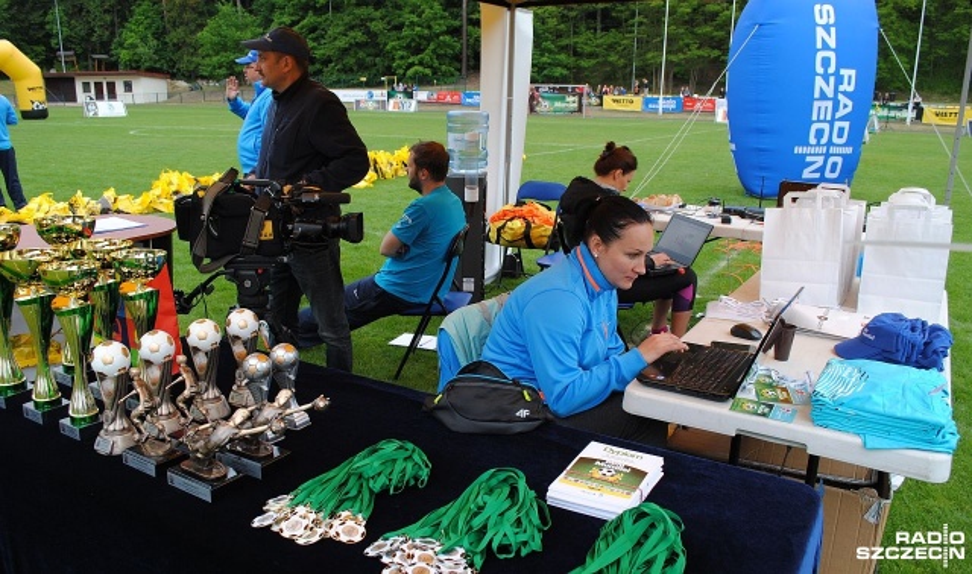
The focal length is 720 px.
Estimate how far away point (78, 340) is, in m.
1.557
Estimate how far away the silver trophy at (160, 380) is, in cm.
144.6
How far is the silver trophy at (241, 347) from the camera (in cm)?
157.7
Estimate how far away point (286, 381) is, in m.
1.603
